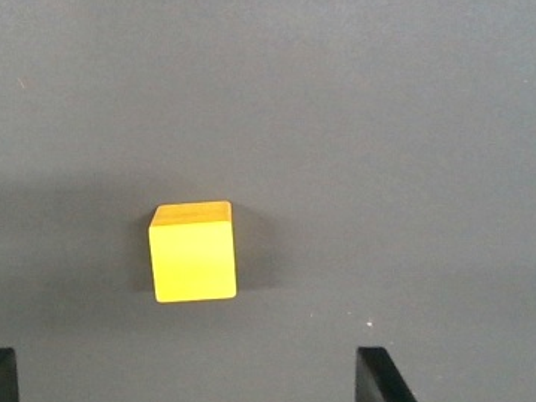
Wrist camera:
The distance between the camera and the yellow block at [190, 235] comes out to 35.1 centimetres.
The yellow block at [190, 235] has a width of 5.0 centimetres.
